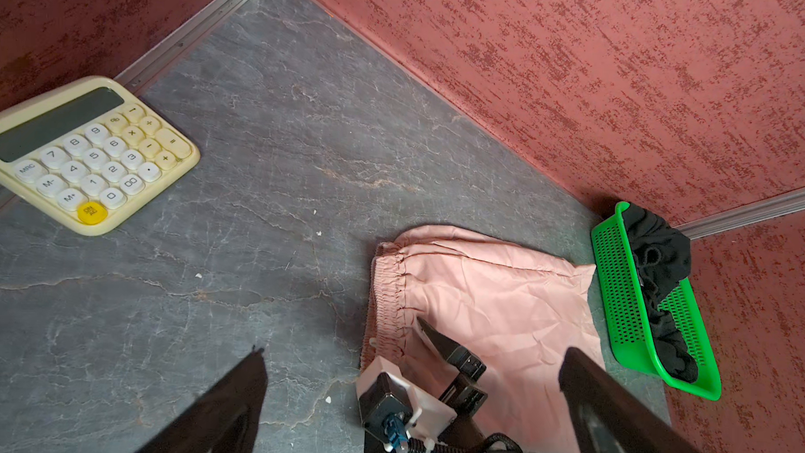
Looking through the camera, the cream calculator located at 88,155 is about 286 millimeters away.
